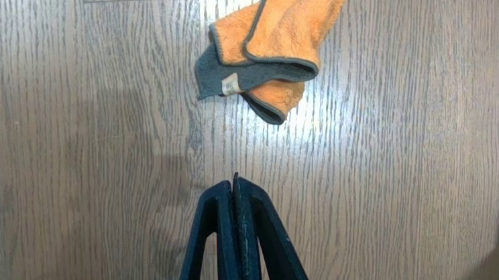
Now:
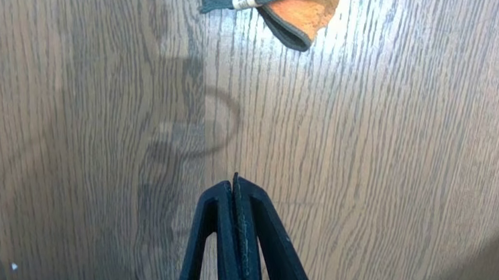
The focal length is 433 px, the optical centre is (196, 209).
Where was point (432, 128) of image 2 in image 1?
[393, 183]
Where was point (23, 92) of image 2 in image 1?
[56, 166]
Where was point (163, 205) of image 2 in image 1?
[171, 259]
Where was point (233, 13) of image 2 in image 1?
[223, 99]
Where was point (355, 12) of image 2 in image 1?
[318, 95]
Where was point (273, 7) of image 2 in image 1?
[253, 91]
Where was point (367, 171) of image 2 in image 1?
[344, 221]
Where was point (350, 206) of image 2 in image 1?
[333, 253]
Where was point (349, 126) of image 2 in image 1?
[323, 184]
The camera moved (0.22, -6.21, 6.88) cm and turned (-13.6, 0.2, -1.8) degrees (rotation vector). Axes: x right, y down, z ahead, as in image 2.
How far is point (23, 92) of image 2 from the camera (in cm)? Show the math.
Match in image 1: (56, 166)
Lens distortion: small
With the camera's turn undone = (56, 166) rotated by (13.6, -0.2, 1.8) degrees = (50, 53)
Shift in y = 53 - 92 = -39 px
Pixels from centre = 53 - 209 = -156 px
Depth = (focal length · move down - pixels from centre · move ahead) / shift = (433 · (-6.21) - (-156) · 6.88) / (-39) = (-2688.93 - (-1073.28)) / (-39) = -1615.65 / (-39) = 41.4 cm
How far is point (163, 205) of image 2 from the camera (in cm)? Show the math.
Match in image 1: (171, 259)
Lens distortion: small
With the camera's turn undone = (171, 259) rotated by (13.6, -0.2, 1.8) degrees = (170, 155)
Shift in y = 155 - 205 = -50 px
Pixels from centre = 155 - 209 = -54 px
Depth = (focal length · move down - pixels from centre · move ahead) / shift = (433 · (-6.21) - (-54) · 6.88) / (-50) = (-2688.93 - (-371.52)) / (-50) = -2317.41 / (-50) = 46.3 cm
